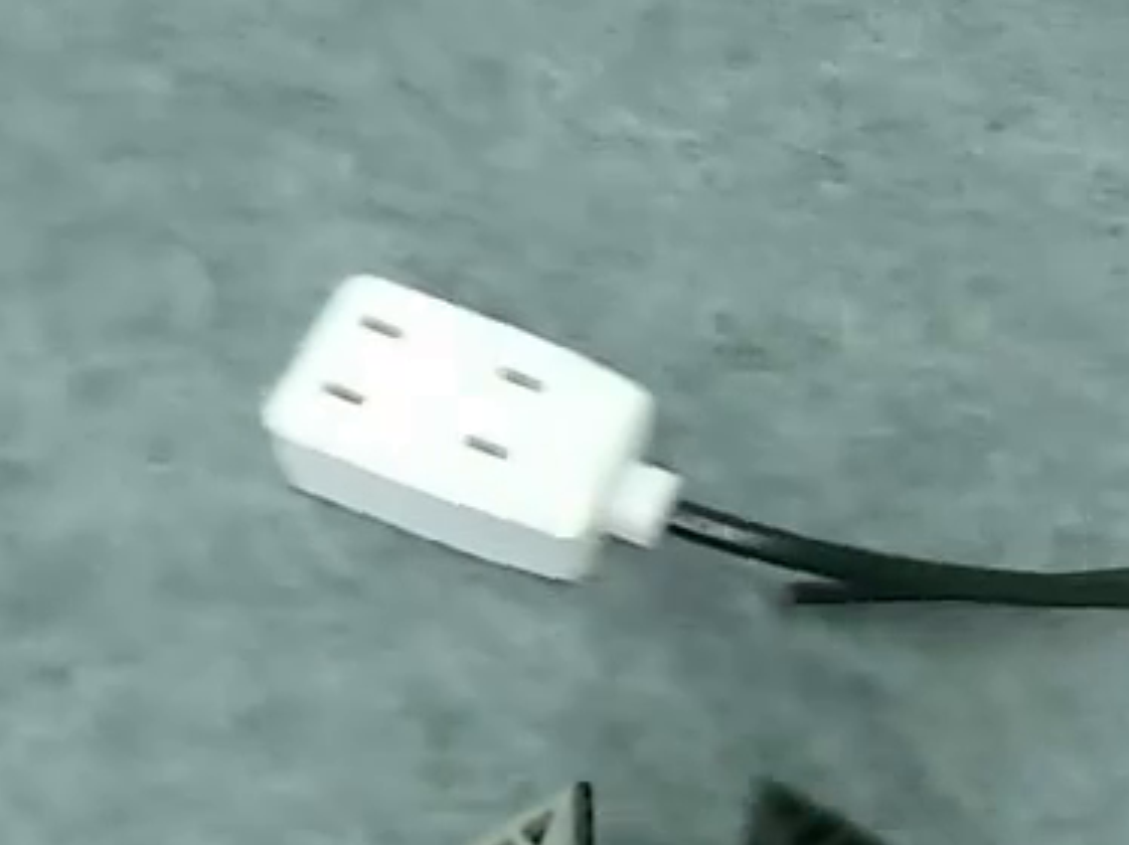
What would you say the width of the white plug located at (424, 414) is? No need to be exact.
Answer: I'd say 3 centimeters.
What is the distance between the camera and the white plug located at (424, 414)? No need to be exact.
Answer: Approximately 19 centimeters.
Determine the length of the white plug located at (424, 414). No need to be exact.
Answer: I make the white plug located at (424, 414) about 6 centimeters.
